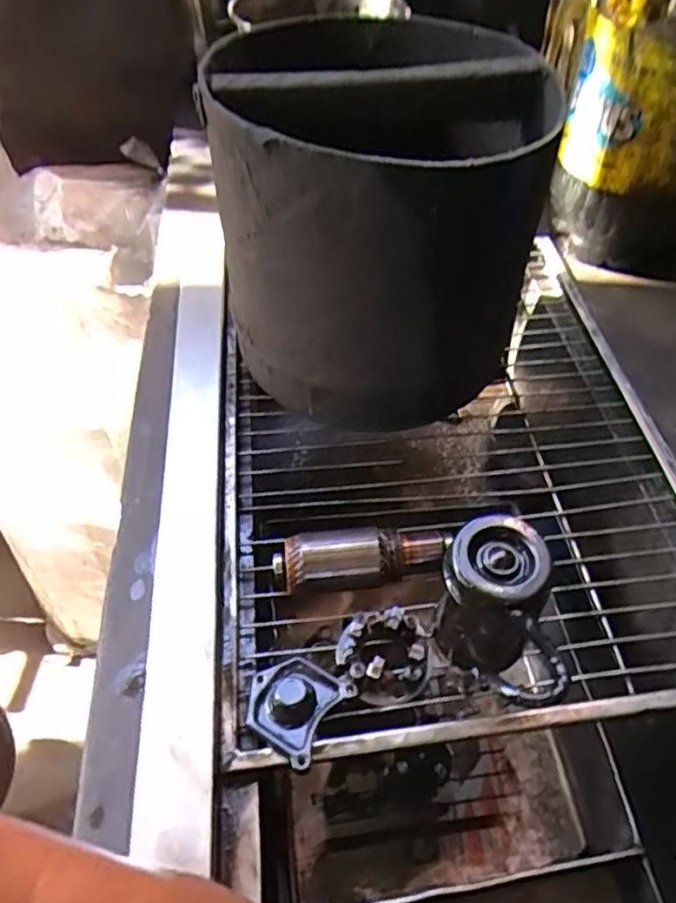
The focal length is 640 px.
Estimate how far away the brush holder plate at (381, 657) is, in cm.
48.7
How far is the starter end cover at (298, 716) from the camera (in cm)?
46.5
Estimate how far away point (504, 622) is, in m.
0.421
